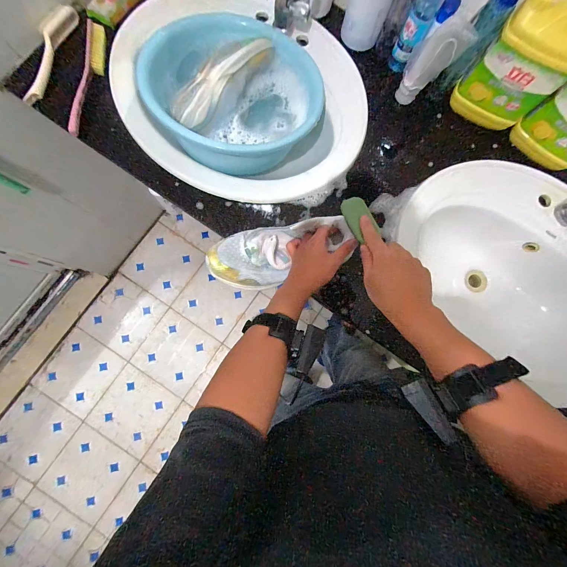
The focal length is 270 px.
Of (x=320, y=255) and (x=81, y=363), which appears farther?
(x=81, y=363)

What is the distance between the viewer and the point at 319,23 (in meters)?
0.581

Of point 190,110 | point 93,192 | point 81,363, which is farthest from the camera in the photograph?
point 81,363

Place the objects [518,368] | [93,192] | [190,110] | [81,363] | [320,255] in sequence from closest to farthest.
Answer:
[518,368]
[320,255]
[190,110]
[93,192]
[81,363]

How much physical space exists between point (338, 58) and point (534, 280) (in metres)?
0.652

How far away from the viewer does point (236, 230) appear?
1.773 feet

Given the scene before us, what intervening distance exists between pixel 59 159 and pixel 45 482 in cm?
129.7

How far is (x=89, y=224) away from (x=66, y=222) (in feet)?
0.251

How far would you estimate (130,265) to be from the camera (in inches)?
48.21

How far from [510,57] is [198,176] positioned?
0.591 m

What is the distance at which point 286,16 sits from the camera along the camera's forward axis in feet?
1.825

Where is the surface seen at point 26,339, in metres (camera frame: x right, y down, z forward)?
(-1.081, 0.236, 1.149)

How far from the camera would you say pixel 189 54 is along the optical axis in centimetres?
55.0

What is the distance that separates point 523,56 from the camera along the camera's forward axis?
0.461 meters

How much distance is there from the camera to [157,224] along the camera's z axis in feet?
4.148

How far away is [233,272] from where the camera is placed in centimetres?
47.7

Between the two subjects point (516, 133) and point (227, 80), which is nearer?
point (227, 80)

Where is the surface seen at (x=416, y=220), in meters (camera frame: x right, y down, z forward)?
(0.277, -0.132, 0.567)

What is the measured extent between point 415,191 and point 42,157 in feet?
3.335

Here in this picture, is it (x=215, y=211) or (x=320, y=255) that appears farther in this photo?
(x=215, y=211)

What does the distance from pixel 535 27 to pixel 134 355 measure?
1.510m

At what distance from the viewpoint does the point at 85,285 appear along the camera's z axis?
1.188 metres

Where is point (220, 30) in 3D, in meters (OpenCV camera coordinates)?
(-0.128, -0.515, 0.555)
